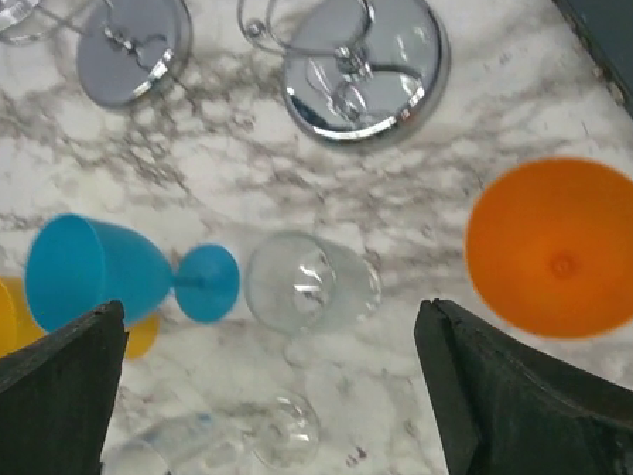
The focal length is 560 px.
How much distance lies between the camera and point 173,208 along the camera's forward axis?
55.0 centimetres

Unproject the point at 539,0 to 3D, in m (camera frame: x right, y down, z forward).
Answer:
(0.170, -0.181, 0.428)

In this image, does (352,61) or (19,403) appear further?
(352,61)

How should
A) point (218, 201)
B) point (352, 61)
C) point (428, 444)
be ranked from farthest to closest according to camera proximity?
point (218, 201) → point (352, 61) → point (428, 444)

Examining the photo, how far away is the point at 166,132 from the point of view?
56.6 cm

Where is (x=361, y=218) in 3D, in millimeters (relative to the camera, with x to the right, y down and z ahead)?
(37, -16, 467)

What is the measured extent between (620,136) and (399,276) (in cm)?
18.7

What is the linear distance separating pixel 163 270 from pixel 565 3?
1.150 ft

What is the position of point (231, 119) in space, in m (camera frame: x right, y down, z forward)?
(-0.083, -0.114, 0.534)

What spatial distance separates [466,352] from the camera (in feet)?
0.379

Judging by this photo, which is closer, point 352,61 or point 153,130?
point 352,61

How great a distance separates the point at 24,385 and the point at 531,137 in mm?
400

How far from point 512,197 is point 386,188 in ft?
0.638

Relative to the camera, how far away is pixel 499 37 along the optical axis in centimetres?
43.7

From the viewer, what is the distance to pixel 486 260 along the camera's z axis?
0.908 feet

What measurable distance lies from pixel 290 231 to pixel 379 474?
21.3cm

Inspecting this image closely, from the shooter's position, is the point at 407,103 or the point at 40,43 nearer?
the point at 407,103

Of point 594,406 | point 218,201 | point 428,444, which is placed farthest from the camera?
point 218,201

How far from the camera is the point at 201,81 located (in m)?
0.555

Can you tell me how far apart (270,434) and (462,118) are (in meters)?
0.309

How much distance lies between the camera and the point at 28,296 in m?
0.386

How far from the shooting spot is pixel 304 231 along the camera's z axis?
48.7 cm

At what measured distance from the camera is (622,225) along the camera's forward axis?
0.872ft
